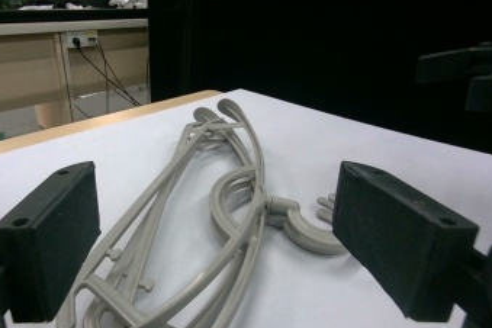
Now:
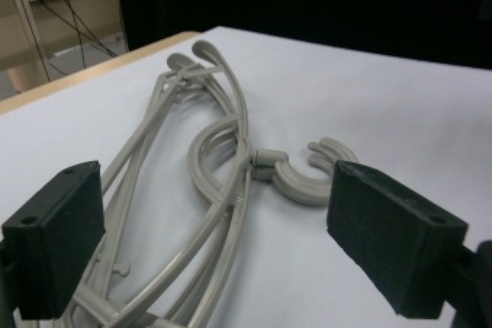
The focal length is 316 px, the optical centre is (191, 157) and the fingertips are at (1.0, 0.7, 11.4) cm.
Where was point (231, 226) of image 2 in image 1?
[245, 260]
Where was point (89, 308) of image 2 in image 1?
[119, 310]
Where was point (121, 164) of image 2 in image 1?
[148, 198]
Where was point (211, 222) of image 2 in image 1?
[228, 253]
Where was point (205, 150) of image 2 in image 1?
[224, 193]
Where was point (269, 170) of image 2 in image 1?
[281, 217]
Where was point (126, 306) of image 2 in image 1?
[152, 314]
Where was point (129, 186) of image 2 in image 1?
[156, 216]
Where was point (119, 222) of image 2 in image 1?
[146, 246]
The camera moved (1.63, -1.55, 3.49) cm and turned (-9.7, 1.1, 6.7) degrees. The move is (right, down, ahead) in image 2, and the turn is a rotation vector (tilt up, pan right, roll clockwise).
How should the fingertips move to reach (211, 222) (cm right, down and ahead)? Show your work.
In image 1: (228, 253)
Lens distortion: small
With the camera's turn undone = (228, 253) rotated by (9.7, -1.1, -6.7) degrees = (228, 193)
Disparity in y = 193 - 222 = -29 px
Pixels from centre = 193 - 157 = 36 px
Depth = (focal length · move down - pixels from centre · move ahead) / disparity = (316 · (-1.55) - 36 · 3.49) / (-29) = (-489.8 - 125.64) / (-29) = -615.44 / (-29) = 21.2 cm
Right of the camera = (x - centre x) · depth / focal length = (211 - 191) · 21.2 / 316 = 1.3 cm
Down from the camera = (y - centre y) · depth / focal length = (222 - 157) · 21.2 / 316 = 4.4 cm
From the fingertips = (right, down, depth) - fingertips = (1.3, 4.4, 21.2) - (1.0, 0.7, 11.4) = (0.3, 3.7, 9.8) cm
Between the fingers? no
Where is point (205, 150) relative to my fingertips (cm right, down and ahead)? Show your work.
In image 1: (224, 193)
Lens distortion: small
With the camera's turn undone = (224, 193) rotated by (9.7, -1.1, -6.7) degrees = (219, 136)
Disparity in x = 219 - 205 = 14 px
Pixels from centre = 219 - 191 = 28 px
Depth = (focal length · move right - pixels from centre · move ahead) / disparity = (316 · 1.63 - 28 · 3.49) / 14 = (515.08 - 97.72) / 14 = 417.36 / 14 = 29.8 cm
Right of the camera = (x - centre x) · depth / focal length = (205 - 191) · 29.8 / 316 = 1.3 cm
Down from the camera = (y - centre y) · depth / focal length = (150 - 157) · 29.8 / 316 = -0.7 cm
From the fingertips = (right, down, depth) - fingertips = (1.3, -0.7, 29.8) - (1.0, 0.7, 11.4) = (0.3, -1.4, 18.4) cm
Between the fingers? no
